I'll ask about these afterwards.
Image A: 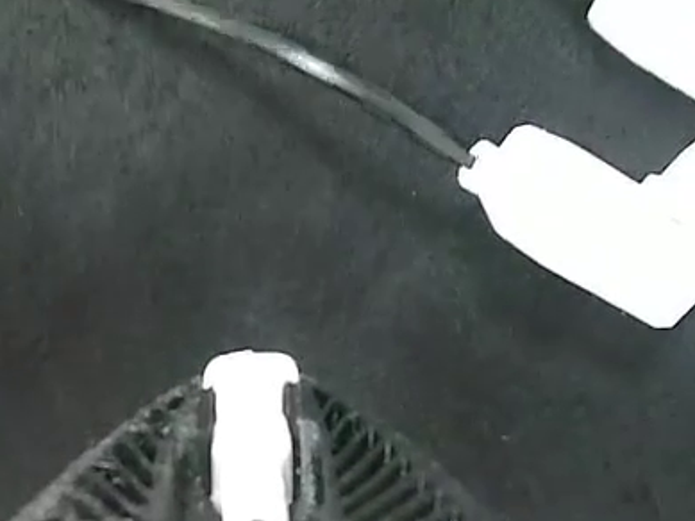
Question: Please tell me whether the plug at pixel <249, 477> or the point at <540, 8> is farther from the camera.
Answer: the point at <540, 8>

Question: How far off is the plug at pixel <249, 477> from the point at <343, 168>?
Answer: around 9.4 cm

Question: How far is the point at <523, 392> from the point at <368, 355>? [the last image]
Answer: around 3.9 cm

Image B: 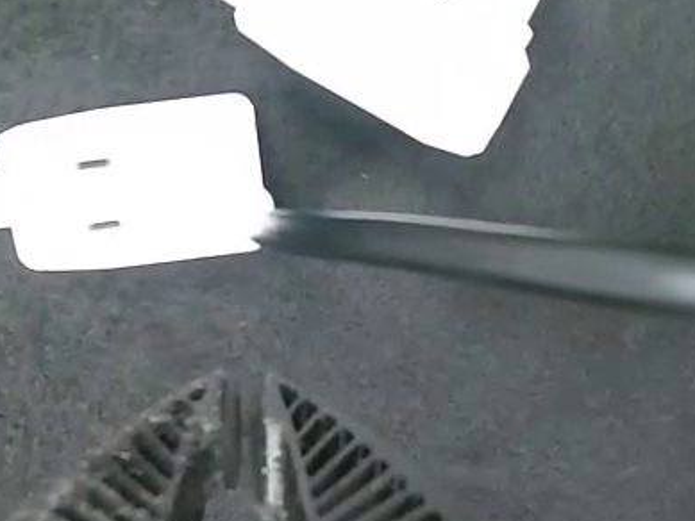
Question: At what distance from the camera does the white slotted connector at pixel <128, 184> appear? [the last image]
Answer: around 15.0 cm

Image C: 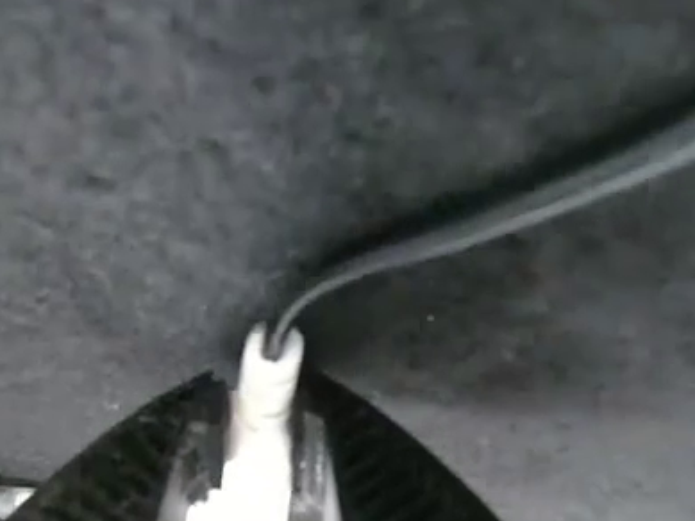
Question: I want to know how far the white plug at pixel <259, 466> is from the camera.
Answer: around 12.7 cm

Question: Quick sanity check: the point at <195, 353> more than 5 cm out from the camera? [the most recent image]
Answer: yes

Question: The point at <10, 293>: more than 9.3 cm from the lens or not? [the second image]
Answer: yes

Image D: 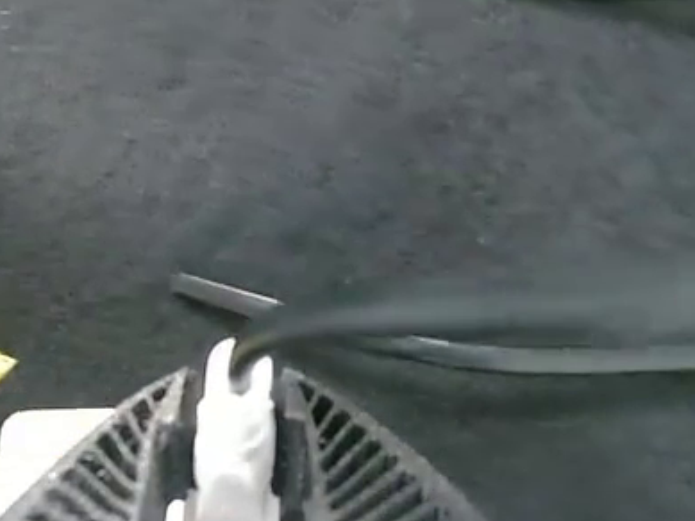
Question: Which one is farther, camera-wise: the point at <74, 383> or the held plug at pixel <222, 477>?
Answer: the point at <74, 383>

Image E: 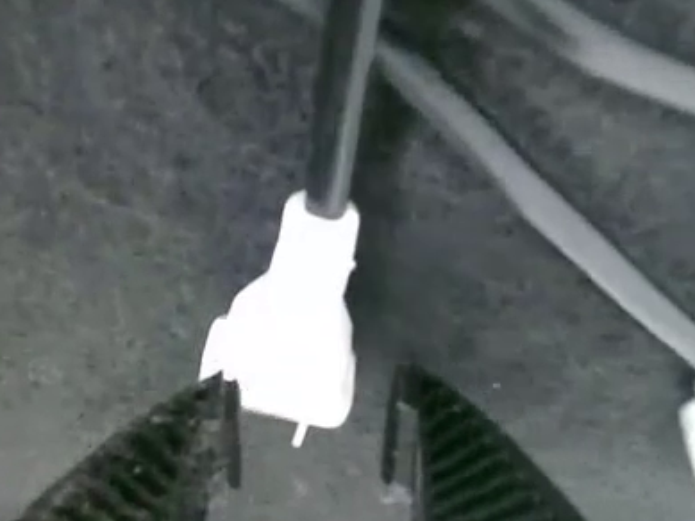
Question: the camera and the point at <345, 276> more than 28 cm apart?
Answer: no

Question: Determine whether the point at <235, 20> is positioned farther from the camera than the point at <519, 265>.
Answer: no

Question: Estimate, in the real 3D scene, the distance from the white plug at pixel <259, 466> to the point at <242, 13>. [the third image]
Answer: around 8.1 cm

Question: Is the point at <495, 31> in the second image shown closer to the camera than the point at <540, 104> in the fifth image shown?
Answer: no

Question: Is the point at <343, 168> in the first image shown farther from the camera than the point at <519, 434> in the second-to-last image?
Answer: yes

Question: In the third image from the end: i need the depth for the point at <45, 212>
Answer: around 9.4 cm

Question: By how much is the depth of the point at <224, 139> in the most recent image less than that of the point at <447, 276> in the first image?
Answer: 9.0 cm

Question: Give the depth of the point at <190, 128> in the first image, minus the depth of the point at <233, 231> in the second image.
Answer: 3.4 cm

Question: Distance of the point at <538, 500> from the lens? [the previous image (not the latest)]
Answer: around 14.4 cm

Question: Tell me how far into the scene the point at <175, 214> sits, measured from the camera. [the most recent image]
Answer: around 11.7 cm

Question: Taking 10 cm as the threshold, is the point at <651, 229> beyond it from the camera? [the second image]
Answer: yes

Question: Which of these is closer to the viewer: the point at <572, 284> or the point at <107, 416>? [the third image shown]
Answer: the point at <572, 284>

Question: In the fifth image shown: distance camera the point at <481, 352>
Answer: around 13.2 cm

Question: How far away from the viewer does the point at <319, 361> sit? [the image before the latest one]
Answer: around 15.6 cm

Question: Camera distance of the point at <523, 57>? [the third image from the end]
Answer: around 6.7 cm

